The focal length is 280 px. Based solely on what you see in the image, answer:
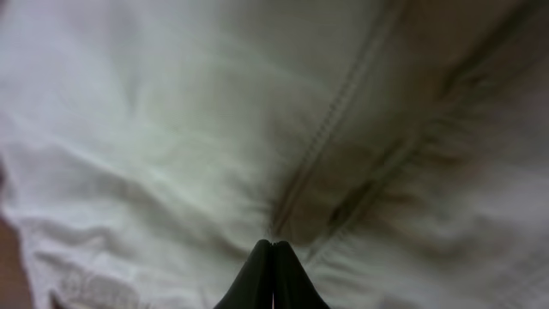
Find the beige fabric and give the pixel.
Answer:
[172, 129]

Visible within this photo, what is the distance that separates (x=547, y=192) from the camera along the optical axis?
9.4 cm

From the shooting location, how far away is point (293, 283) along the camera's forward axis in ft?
0.206
